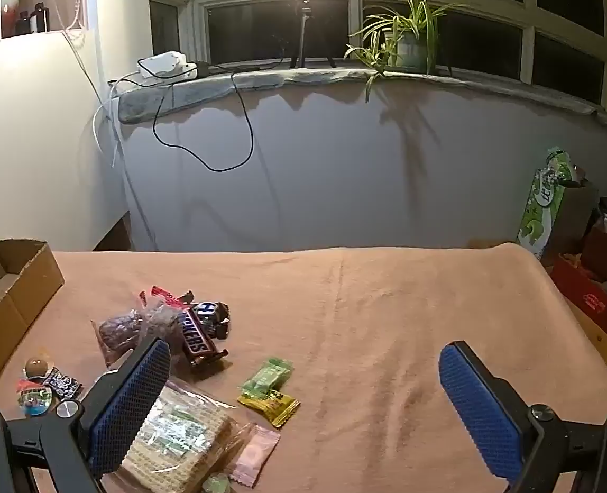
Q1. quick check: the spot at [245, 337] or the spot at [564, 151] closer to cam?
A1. That would be the spot at [245, 337].

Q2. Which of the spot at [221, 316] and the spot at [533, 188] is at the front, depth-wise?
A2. It looks like the spot at [221, 316] is nearer.

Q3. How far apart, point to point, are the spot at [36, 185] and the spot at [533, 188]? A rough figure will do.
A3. About 116 cm apart.

